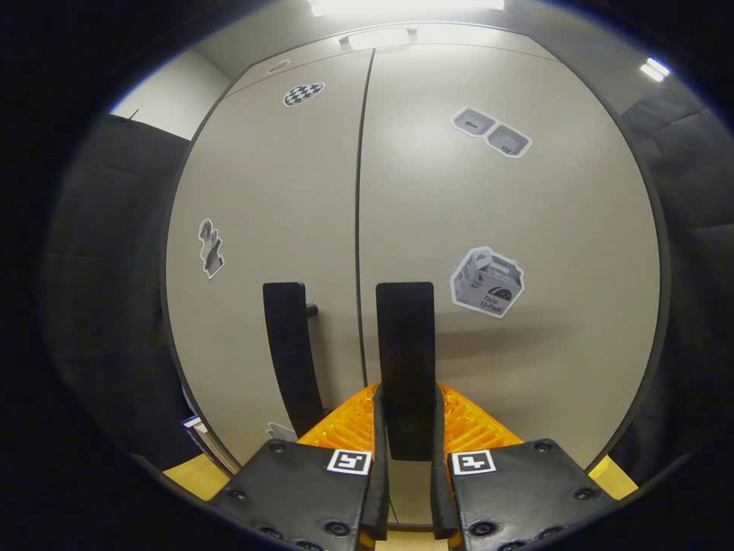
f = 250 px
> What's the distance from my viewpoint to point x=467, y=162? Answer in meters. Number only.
0.147
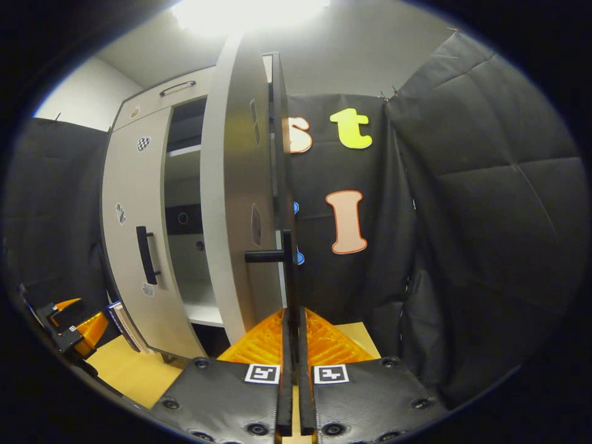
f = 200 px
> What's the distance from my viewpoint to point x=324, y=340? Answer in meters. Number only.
0.085
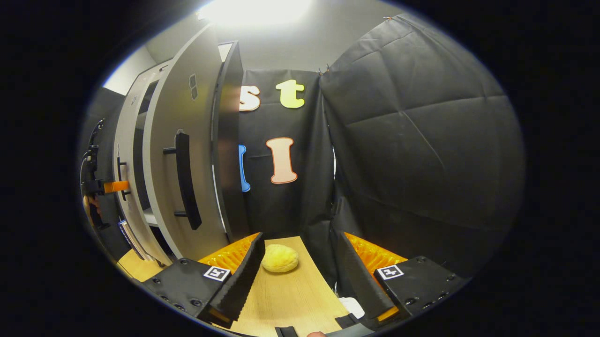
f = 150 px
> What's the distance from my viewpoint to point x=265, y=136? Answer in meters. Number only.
0.934
